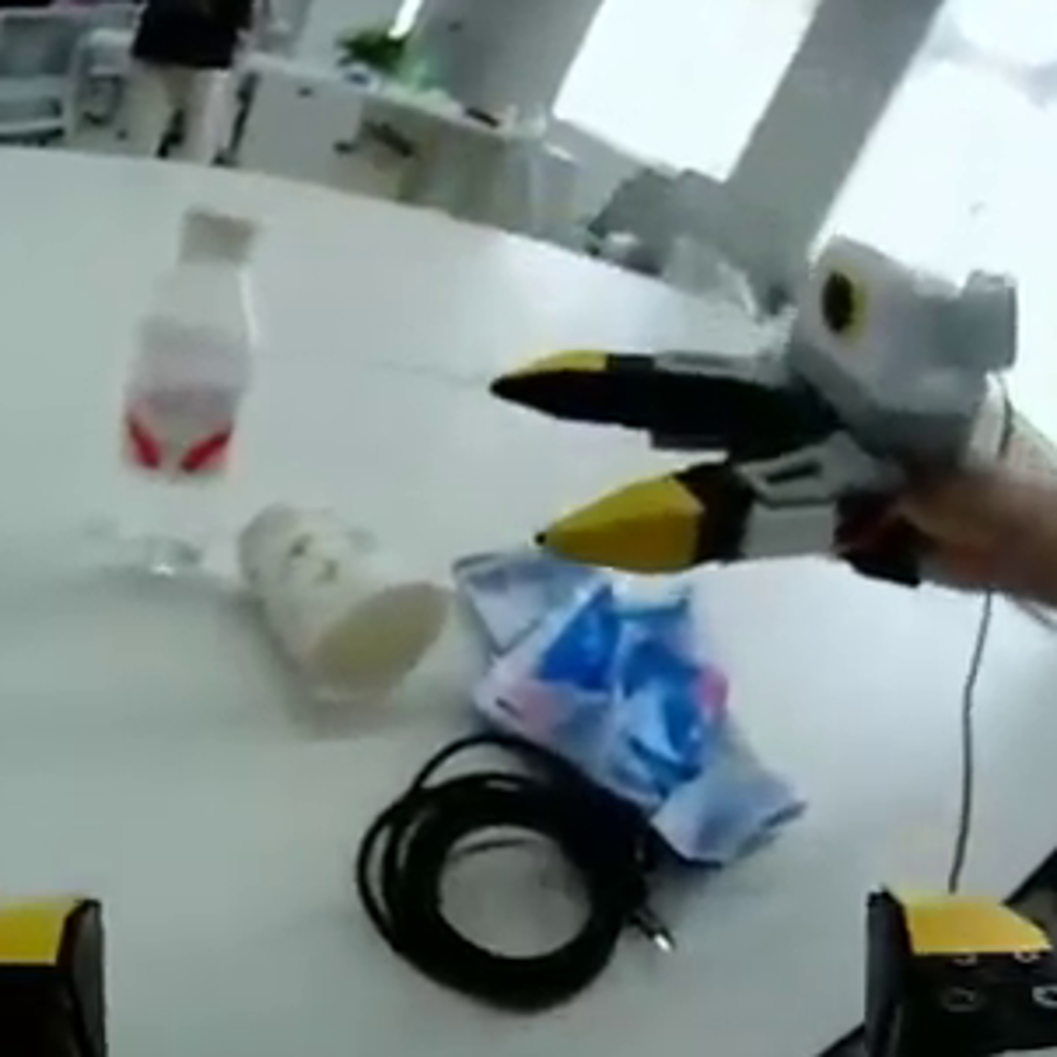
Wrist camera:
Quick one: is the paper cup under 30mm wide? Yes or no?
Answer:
No
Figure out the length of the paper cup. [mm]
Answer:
95mm
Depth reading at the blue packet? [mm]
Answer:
320mm
